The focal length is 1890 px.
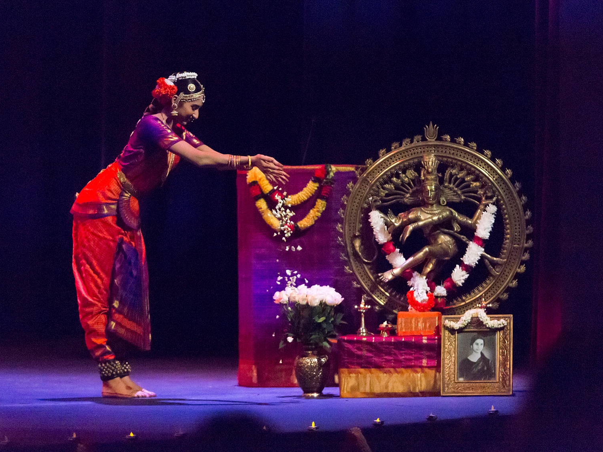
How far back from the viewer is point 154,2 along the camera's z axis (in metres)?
14.8

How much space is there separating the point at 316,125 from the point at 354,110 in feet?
1.04

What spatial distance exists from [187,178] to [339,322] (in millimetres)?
4304

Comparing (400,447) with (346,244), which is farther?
(346,244)

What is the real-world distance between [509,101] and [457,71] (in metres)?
0.45

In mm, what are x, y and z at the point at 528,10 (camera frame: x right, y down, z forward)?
(1614, -1535, 13449)

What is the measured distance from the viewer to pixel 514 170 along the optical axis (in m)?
13.5

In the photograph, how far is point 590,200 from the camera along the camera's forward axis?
38.1ft

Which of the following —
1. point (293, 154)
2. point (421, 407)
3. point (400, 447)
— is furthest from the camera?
point (293, 154)

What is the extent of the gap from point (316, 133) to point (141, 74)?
69.1 inches

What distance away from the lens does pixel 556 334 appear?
12.1m

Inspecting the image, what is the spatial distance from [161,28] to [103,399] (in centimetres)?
497

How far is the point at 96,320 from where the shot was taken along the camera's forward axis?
34.5 feet

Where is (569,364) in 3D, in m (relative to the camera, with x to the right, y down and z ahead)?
(1.55, 0.80, 10.94)

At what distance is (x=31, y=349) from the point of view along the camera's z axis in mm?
14986

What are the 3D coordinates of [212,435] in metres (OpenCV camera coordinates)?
(-0.38, 0.91, 8.20)

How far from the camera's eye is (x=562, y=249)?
1201 cm

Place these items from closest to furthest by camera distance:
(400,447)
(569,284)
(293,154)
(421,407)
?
1. (400,447)
2. (421,407)
3. (569,284)
4. (293,154)

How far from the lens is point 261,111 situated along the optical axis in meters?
14.5

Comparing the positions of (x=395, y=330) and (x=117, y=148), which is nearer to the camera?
(x=395, y=330)

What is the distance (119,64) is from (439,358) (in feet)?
16.1

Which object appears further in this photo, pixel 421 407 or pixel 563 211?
pixel 563 211

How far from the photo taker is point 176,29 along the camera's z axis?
14.9 meters
